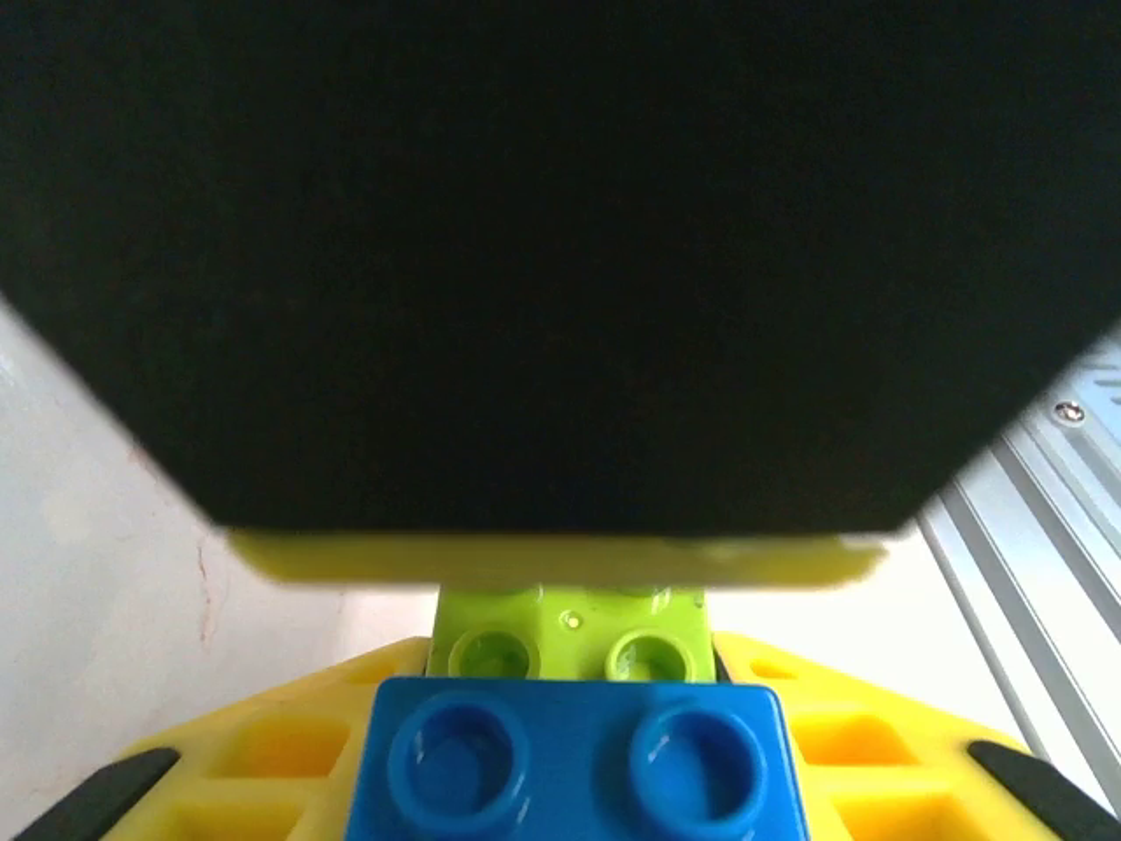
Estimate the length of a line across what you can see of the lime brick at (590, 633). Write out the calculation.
Real span ≈ 3.0 cm
Endpoints: (434, 632), (710, 635)
Span in pixels = √((710 - 434)² + (635 - 632)²) = 276 px
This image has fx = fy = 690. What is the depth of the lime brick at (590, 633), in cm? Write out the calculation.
Distance = focal length × real span / span in pixels = 690 × 3.0 / 276 = 7.5 cm
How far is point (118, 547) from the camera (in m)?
0.206
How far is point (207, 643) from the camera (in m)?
0.185
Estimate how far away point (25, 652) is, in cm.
18.1
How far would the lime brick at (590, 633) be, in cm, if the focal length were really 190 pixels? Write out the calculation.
Distance = focal length × real span / span in pixels = 190 × 3.0 / 276 = 2.1 cm
